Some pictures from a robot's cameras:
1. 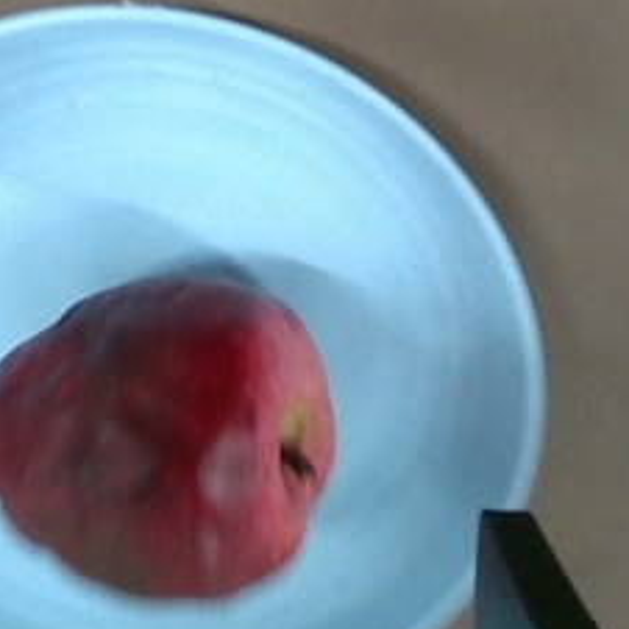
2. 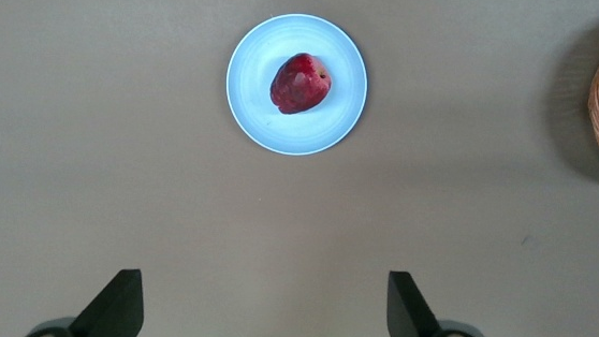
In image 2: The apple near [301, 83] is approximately 8.2 centimeters in width.
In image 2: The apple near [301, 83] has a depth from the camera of 53.5 centimeters.
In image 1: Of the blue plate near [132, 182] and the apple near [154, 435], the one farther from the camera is the blue plate.
